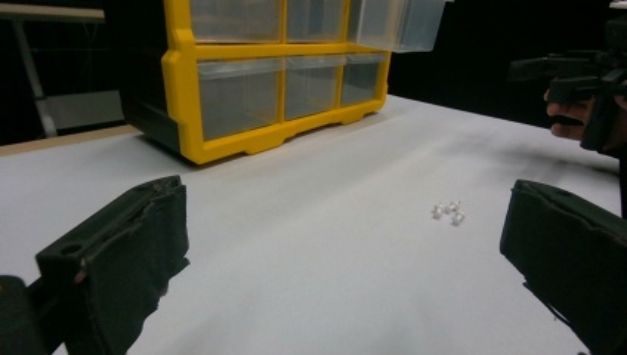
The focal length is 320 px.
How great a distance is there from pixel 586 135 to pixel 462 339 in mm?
350

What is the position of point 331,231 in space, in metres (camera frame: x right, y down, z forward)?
(0.015, 0.043, 0.260)

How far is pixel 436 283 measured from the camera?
21.8cm

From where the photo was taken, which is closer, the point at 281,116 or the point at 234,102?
the point at 234,102

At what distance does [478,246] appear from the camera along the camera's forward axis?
25.6 centimetres

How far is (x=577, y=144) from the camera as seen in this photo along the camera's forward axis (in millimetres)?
509

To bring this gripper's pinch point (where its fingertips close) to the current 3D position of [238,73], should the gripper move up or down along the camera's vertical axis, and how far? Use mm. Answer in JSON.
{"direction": "up", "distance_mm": 115}

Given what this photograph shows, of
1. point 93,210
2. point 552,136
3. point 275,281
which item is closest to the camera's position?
point 275,281

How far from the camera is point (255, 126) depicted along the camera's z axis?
385 mm

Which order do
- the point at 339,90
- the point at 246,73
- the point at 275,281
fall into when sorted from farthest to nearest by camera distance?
the point at 339,90
the point at 246,73
the point at 275,281

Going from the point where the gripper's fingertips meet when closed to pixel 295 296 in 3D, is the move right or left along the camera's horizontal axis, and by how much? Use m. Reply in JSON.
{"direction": "left", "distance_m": 0.021}

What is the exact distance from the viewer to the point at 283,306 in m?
0.192

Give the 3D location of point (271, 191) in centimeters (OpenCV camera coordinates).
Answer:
(-4.0, 1.3, 30.7)

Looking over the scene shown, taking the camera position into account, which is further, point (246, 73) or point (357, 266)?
point (246, 73)

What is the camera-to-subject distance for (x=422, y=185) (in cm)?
34.4

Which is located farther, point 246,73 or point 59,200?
point 246,73

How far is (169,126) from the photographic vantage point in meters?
0.321

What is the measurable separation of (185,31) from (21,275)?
0.214 meters

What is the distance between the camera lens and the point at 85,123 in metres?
1.563

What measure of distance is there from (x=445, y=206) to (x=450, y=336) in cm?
14.6

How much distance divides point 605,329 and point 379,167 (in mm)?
314

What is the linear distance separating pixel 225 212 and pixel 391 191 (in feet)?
0.535

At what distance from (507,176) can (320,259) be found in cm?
27.8

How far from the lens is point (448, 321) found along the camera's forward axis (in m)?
0.191

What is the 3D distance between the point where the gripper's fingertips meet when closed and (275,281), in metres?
0.117

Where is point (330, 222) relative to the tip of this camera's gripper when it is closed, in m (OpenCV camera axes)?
(0.005, 0.030, 0.157)

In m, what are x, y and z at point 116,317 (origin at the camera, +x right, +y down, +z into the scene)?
(-0.039, 0.028, 0.063)
